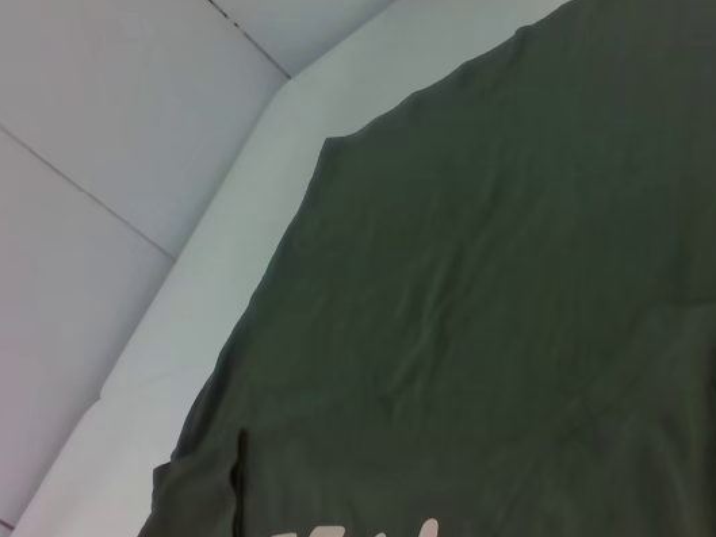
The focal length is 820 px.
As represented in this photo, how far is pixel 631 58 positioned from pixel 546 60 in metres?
0.105

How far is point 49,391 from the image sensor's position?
966 mm

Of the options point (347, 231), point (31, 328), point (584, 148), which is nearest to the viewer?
point (584, 148)

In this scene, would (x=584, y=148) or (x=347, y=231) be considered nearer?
(x=584, y=148)

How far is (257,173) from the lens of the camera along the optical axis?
3.535 ft

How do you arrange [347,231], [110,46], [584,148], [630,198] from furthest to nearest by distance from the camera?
[110,46] > [347,231] > [584,148] > [630,198]

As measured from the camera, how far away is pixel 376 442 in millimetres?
479

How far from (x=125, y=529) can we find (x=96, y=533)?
5.5cm

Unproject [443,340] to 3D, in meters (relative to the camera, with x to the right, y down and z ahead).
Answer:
(0.052, 0.044, 0.496)

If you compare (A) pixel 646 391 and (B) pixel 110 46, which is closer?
(A) pixel 646 391

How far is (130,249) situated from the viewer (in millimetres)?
1075

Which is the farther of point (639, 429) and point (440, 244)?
point (440, 244)

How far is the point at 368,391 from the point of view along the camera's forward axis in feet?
1.712

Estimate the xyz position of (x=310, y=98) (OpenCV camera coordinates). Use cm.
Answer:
(-6.4, -23.3, 112.1)

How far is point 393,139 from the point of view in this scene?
0.781 metres

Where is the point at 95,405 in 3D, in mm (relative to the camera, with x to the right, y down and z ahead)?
(-297, 155, 954)

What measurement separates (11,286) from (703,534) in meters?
0.859

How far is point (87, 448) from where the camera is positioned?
0.878m

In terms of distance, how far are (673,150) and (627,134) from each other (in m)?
0.048

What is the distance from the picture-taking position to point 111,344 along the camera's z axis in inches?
40.45

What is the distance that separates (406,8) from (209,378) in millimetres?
575

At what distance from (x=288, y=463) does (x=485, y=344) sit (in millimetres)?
165

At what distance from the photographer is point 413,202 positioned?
65.6 cm
